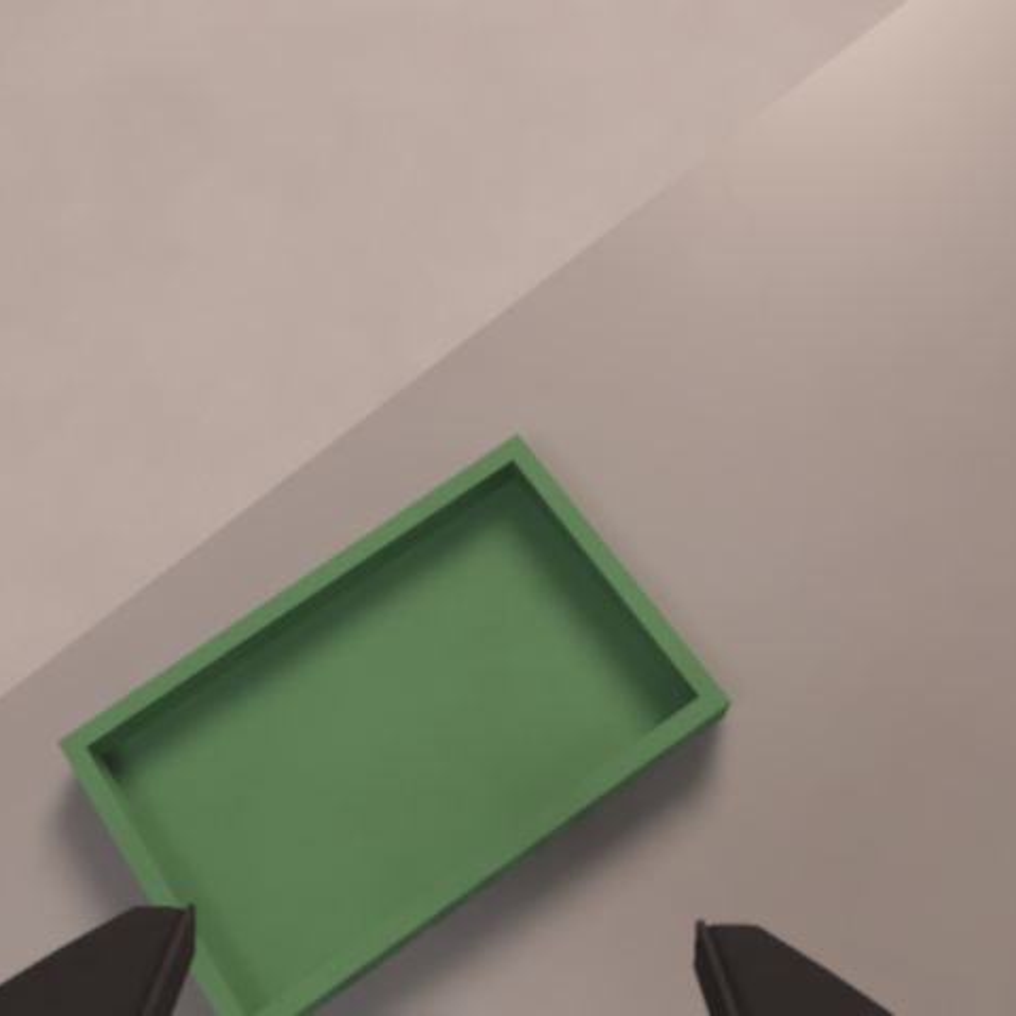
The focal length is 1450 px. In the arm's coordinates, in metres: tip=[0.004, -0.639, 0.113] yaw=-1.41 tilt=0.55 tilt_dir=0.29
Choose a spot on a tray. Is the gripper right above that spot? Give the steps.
Tray: pixel (390, 735)
Spot straight below the gripper: (494, 993)
Error right in the picture ≈ -0.019 m
Error up in the picture ≈ 0.042 m
Picture right, in the arm's axes = (cos(yaw), sin(yaw)) = (cos(-1.41), sin(-1.41)) = (0.160, -0.987)
Picture up, in the arm's axes = (-sin(yaw), cos(yaw)) = (0.987, 0.160)
Move = error right × picture right + error up × picture up = -0.019 × (0.160, -0.987) + 0.042 × (0.987, 0.160) = (0.038, 0.025) m
Target = tip + move = (0.004, -0.639) + (0.038, 0.025) = (0.042, -0.614) m
Length of the move = √(0.038² + 0.025²) = 0.045 m
Lined up (within 0.02 m)? 0.045 ≥ 0.02, so no
